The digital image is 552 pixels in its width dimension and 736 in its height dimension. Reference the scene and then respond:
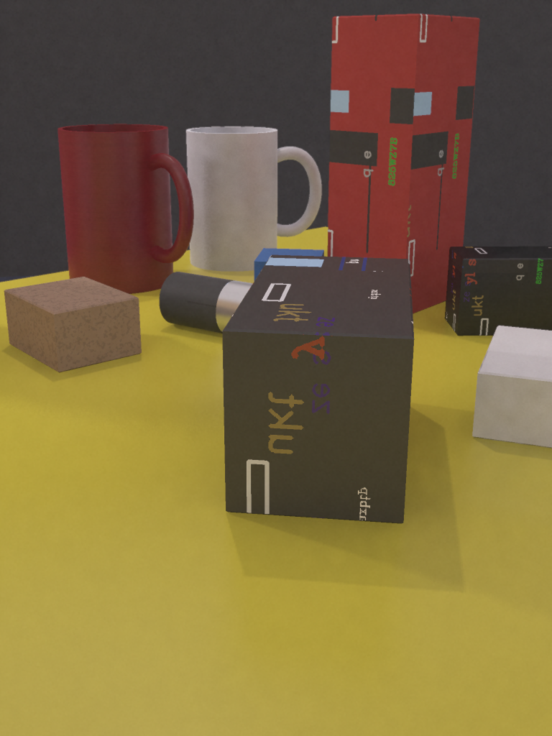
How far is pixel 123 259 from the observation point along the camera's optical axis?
24.35 inches

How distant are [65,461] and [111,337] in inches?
5.09

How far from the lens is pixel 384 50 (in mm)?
529

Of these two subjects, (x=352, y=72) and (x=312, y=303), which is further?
(x=352, y=72)

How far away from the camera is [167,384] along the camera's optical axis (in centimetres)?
45.5

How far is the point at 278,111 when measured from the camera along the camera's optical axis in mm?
3225

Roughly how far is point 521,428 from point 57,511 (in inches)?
7.80

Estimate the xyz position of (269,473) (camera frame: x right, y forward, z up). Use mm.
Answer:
(-2, 319, -38)

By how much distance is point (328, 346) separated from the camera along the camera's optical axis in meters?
0.30

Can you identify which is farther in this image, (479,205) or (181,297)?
(479,205)

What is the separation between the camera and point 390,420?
0.31 metres

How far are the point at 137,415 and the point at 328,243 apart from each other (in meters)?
0.23

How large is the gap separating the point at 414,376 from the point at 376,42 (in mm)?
213

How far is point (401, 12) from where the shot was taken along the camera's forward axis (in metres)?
3.19

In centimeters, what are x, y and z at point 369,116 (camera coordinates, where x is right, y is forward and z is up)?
(5.8, 54.8, 15.7)

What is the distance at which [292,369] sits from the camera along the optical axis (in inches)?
12.00
